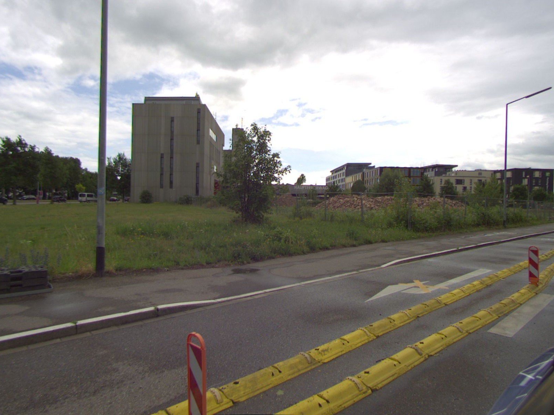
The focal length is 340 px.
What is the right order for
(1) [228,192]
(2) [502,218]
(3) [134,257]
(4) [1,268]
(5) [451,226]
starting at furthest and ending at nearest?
(2) [502,218] > (5) [451,226] > (1) [228,192] > (3) [134,257] > (4) [1,268]

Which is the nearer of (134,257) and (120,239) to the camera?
(134,257)

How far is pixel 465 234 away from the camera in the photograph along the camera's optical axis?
17.5 metres

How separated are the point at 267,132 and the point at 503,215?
18981 millimetres

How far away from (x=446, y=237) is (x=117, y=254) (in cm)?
1391

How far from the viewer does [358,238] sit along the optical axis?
12.7m

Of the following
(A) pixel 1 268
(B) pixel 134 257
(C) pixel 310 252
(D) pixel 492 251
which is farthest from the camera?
(D) pixel 492 251

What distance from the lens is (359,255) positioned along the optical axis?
32.4 ft

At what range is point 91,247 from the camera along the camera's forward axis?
889 centimetres

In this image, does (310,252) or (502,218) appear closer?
(310,252)

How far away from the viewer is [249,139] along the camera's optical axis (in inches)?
711

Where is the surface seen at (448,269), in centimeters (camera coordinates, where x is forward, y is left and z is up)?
(853, -408, -142)

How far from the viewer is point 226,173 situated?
1756 cm

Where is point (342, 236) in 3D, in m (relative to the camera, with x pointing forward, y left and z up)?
(12.44, -2.30, -0.99)

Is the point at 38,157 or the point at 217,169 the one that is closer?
the point at 217,169

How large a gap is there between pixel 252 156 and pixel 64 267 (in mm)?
13103

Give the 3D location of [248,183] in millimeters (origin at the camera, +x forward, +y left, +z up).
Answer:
(18030, 1508, 1245)

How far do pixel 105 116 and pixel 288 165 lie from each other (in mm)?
12450

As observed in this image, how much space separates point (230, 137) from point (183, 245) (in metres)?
10.3

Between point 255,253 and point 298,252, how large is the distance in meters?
1.64

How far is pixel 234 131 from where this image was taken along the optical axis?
18531 mm

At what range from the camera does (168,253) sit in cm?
820

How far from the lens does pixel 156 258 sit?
25.4ft
